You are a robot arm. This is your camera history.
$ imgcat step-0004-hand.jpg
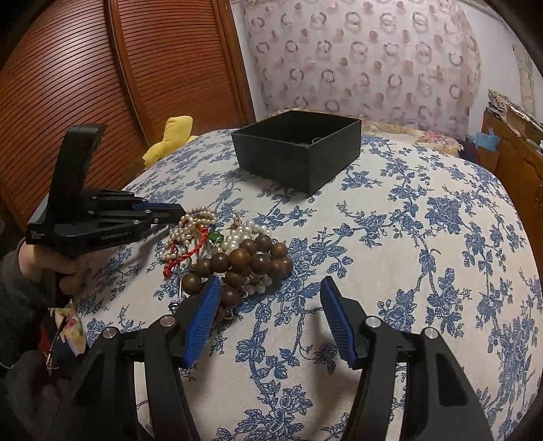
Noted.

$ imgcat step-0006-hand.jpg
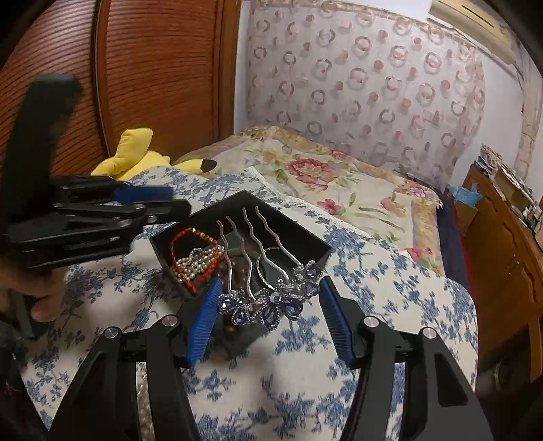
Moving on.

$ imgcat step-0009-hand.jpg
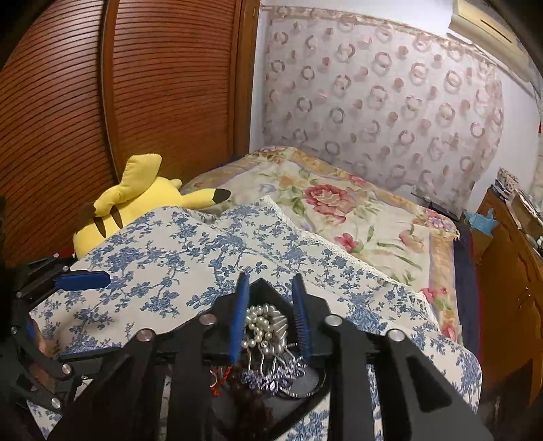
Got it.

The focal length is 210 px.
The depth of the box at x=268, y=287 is 8.1 inches.
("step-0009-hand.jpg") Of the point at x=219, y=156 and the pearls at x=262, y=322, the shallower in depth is the pearls at x=262, y=322.
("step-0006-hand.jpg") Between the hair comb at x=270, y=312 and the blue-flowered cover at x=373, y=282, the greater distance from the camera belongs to the blue-flowered cover.
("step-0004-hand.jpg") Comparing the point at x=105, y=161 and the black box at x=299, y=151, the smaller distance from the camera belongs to the black box at x=299, y=151.
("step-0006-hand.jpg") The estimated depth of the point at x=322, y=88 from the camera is 60.6 inches.
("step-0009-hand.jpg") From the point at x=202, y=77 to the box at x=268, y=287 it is 40.0 inches.
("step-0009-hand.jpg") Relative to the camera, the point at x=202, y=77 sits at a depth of 30.2 inches.
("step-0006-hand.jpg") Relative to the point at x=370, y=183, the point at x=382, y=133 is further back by 21.8 inches.
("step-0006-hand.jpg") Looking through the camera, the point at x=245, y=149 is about 41.6 inches away.
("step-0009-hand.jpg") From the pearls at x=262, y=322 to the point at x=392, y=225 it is 35.2 inches.
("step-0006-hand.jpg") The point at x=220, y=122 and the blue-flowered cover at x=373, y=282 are 52.7 inches apart.
